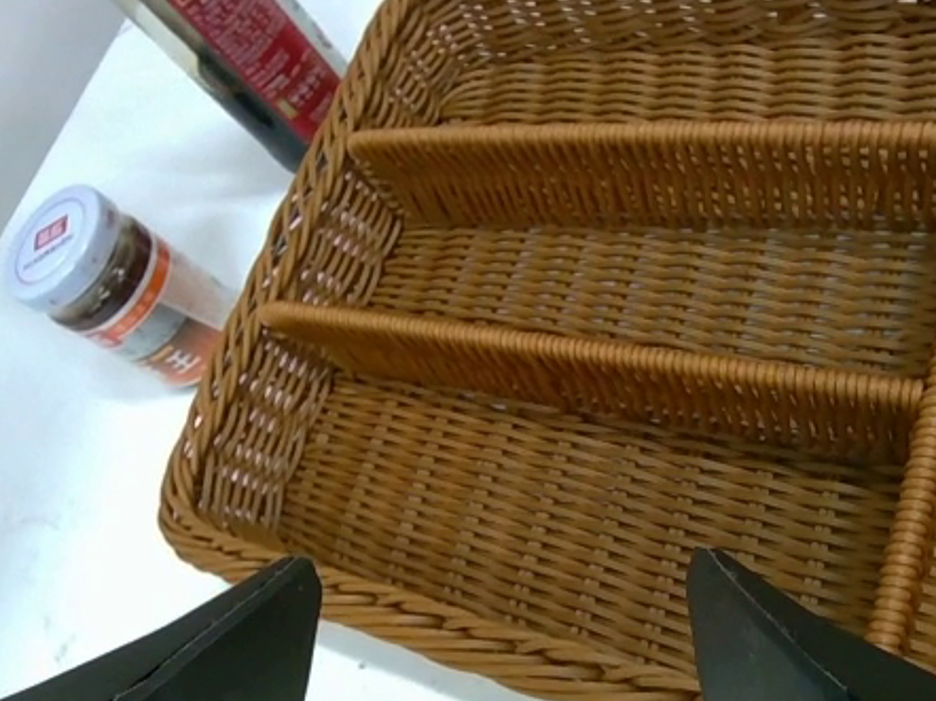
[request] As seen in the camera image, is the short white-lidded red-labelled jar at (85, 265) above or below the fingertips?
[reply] Above.
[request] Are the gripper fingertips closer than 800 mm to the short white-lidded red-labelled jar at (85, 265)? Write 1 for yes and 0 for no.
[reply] 1
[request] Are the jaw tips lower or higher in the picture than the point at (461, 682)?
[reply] Higher.
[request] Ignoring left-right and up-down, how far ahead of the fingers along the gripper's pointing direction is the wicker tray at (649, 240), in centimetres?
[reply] 20.3 cm.
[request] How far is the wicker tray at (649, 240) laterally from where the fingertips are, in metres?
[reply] Right 0.055 m.
